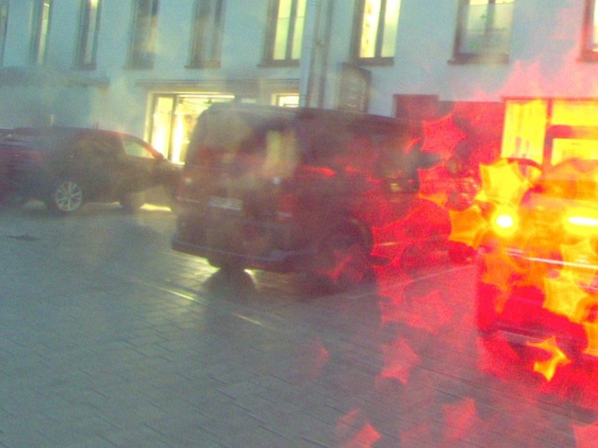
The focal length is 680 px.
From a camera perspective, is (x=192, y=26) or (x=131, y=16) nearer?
(x=192, y=26)

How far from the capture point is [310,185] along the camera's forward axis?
7.01 m

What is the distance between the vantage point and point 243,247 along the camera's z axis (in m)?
7.31

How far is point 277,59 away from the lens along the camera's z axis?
15.4m

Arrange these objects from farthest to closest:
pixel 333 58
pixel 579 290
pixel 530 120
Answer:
1. pixel 333 58
2. pixel 530 120
3. pixel 579 290

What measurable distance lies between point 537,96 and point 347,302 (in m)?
5.99

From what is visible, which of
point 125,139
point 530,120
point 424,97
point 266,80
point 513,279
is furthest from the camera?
point 125,139

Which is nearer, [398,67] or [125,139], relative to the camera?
[398,67]

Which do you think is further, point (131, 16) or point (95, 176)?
point (131, 16)

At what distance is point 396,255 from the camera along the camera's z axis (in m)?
8.54

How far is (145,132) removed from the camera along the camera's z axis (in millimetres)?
18433

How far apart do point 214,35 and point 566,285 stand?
1384 cm

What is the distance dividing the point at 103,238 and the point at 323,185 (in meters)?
4.67

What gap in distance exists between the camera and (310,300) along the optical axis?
734cm

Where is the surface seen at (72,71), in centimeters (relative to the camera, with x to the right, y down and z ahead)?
(-630, -419, 2074)

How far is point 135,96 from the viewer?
1863 centimetres

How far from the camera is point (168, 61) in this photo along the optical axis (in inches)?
702

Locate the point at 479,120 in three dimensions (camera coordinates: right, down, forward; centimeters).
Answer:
(324, -180, 1187)

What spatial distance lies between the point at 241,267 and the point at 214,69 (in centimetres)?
1011

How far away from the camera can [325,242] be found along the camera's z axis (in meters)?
7.28

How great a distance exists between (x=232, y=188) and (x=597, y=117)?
827 centimetres

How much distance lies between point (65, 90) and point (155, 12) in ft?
13.1

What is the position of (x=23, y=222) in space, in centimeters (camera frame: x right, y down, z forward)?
(-428, -3, 1182)
